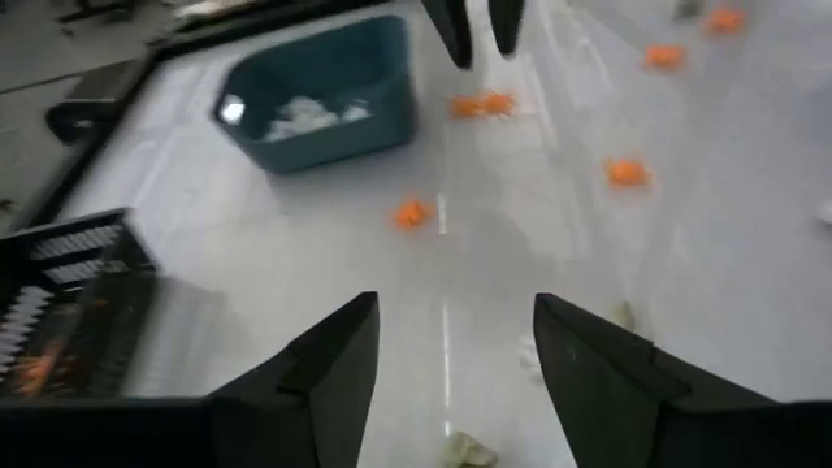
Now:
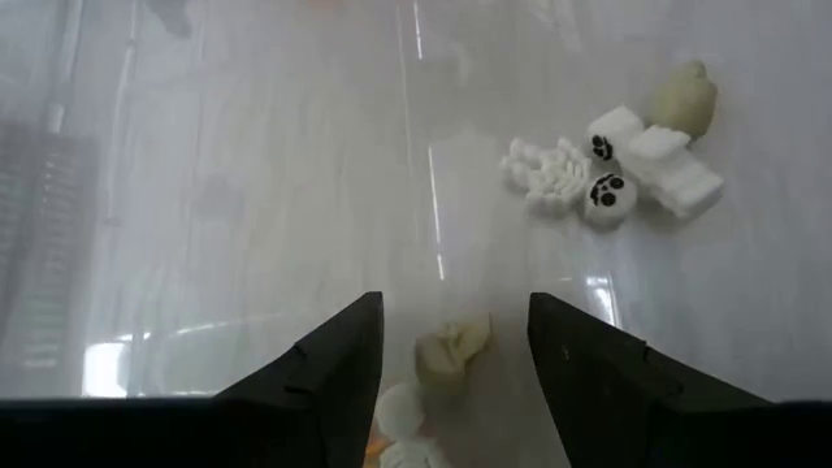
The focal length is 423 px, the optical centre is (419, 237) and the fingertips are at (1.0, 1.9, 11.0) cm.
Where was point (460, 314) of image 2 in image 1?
[471, 433]
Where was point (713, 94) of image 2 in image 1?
[631, 322]
